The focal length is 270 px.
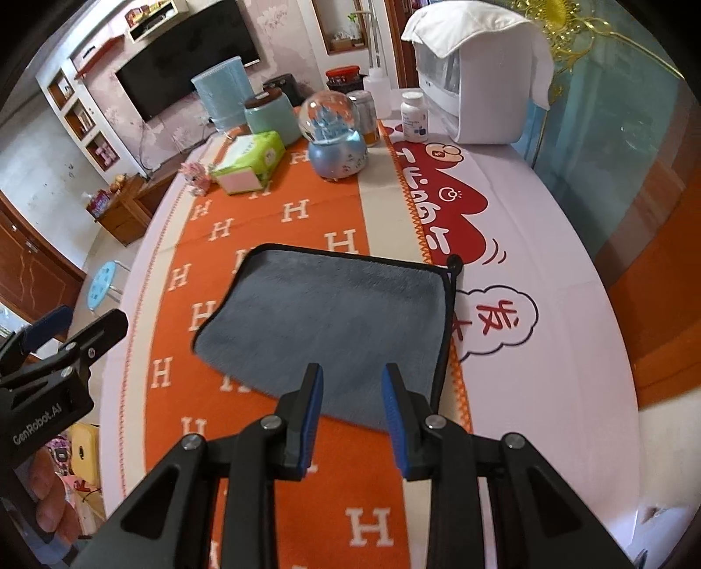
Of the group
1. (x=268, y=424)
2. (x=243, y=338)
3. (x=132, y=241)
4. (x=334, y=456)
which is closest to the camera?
(x=268, y=424)

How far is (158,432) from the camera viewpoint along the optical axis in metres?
0.280

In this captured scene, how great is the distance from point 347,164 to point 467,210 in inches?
7.99

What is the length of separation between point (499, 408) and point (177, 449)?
0.900ft

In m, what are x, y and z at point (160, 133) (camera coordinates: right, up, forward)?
(-1.640, 1.435, 1.506)

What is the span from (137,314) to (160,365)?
15.2cm

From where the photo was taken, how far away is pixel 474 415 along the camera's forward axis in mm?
233

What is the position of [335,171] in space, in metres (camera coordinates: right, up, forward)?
(-0.027, 0.215, 0.408)

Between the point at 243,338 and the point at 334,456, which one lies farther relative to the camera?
the point at 243,338

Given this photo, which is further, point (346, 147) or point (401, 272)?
point (346, 147)

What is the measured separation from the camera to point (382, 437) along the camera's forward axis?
0.241m

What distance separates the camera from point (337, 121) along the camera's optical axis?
0.351 metres

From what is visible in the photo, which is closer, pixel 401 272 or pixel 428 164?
pixel 401 272

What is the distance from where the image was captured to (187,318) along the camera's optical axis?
1.183 ft

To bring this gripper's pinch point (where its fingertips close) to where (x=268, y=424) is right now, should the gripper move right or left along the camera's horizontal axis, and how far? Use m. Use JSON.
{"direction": "left", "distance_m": 0.028}

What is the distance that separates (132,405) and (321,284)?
0.382m

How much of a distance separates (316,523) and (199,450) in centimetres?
23.6

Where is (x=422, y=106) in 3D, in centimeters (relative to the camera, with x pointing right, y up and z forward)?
(13.0, 35.8, 38.4)

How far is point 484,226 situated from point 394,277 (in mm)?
159

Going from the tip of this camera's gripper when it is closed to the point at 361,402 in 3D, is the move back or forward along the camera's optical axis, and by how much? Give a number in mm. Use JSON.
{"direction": "forward", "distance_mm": 110}

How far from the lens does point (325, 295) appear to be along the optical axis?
1.038 ft

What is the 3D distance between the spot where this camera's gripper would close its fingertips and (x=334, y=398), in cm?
13.1

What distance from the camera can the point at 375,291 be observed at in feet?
1.005

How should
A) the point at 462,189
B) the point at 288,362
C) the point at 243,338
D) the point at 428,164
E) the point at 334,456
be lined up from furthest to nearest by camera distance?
1. the point at 428,164
2. the point at 462,189
3. the point at 243,338
4. the point at 288,362
5. the point at 334,456

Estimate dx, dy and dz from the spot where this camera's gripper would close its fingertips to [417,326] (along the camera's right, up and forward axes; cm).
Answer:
(6.7, 1.0, 14.4)

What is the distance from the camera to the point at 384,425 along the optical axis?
9.04 inches

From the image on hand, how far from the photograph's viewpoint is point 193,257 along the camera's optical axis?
422mm
